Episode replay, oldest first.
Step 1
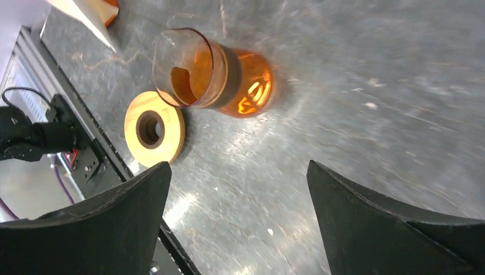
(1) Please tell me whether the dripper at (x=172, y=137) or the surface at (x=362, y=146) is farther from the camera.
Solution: the dripper at (x=172, y=137)
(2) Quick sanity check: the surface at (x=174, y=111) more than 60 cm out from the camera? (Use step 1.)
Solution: no
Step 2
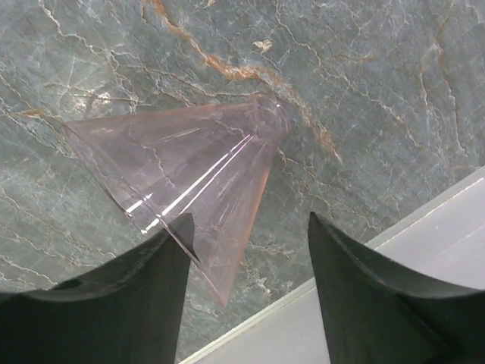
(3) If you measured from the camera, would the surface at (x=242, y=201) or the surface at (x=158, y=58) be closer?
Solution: the surface at (x=158, y=58)
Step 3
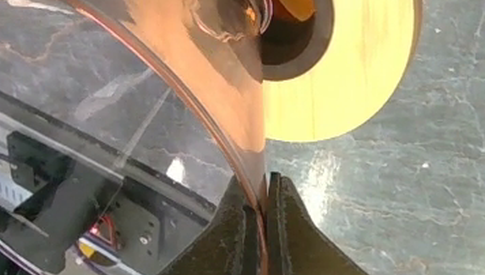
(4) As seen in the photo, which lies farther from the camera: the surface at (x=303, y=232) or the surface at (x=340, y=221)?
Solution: the surface at (x=340, y=221)
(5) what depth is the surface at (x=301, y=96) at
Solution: roughly 23.5 cm
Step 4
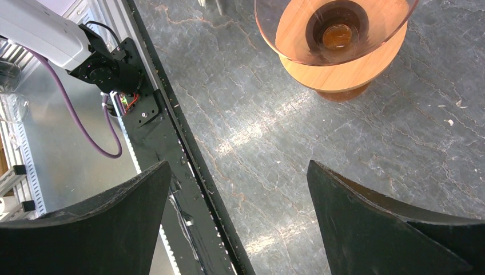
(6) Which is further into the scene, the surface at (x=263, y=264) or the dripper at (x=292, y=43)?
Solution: the surface at (x=263, y=264)
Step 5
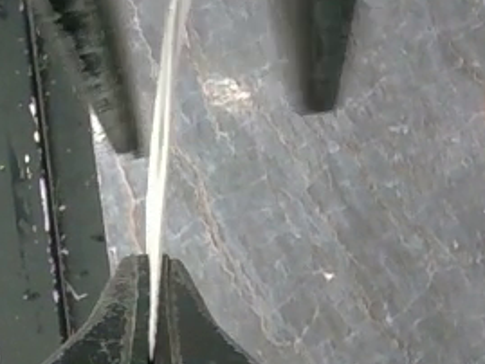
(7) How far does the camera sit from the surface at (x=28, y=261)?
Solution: roughly 44.9 cm
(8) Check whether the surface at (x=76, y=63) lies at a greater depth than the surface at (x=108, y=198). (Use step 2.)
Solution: no
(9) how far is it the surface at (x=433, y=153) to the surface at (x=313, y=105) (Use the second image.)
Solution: roughly 12.0 cm
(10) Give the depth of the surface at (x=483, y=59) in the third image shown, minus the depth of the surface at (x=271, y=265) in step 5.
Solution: -11.9 cm
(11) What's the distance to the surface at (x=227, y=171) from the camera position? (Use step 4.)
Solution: roughly 43.9 cm
